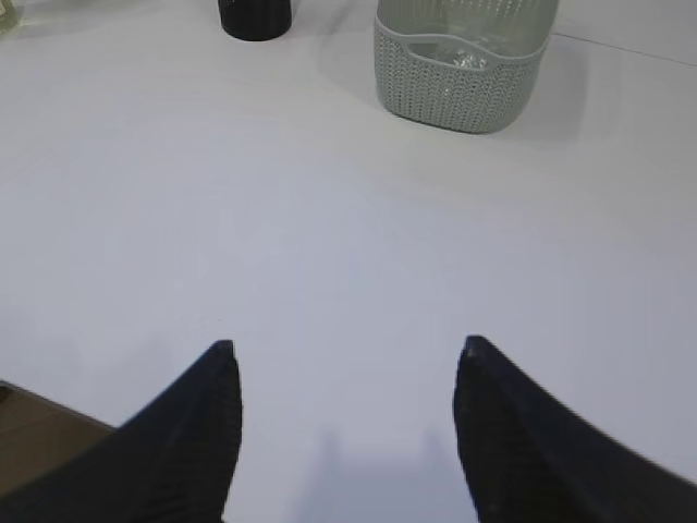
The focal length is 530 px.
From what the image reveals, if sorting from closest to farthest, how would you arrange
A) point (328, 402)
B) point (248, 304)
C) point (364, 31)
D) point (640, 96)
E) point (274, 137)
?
point (328, 402)
point (248, 304)
point (274, 137)
point (640, 96)
point (364, 31)

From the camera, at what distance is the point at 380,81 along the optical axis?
0.505 metres

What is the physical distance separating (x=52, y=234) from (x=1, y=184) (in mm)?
77

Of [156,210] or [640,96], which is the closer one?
[156,210]

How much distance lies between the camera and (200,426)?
0.295ft

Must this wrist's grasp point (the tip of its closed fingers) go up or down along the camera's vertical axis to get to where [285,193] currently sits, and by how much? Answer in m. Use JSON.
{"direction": "up", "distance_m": 0.066}

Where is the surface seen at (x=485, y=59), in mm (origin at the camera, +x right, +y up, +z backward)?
(110, 148, -438)

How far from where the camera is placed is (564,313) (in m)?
0.392

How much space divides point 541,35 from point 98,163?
1.366 feet

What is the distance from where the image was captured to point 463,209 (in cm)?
45.0

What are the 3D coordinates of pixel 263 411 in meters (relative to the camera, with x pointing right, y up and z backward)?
(-0.055, -0.108, -0.338)

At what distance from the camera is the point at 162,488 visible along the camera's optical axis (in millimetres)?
72

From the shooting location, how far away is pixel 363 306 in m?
0.388

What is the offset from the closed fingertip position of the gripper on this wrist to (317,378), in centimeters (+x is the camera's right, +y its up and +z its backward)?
(-2.1, -6.6, -23.2)

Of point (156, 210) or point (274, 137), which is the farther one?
point (274, 137)

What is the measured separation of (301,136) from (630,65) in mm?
372

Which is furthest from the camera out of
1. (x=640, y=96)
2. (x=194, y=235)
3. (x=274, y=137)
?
(x=640, y=96)

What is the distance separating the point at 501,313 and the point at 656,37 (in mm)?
442

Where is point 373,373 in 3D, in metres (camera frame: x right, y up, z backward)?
(0.015, -0.089, -0.357)

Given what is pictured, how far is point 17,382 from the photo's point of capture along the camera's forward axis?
1.124 feet

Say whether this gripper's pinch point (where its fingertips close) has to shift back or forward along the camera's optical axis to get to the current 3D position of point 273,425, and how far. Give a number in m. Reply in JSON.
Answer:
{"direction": "forward", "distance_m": 0.212}

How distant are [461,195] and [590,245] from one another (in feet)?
0.362

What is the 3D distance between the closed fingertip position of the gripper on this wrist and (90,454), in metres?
0.058

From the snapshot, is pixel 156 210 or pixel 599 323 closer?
pixel 599 323

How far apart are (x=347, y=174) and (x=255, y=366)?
0.192 metres

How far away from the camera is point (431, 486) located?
1.034ft

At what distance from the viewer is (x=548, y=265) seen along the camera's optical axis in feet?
1.372
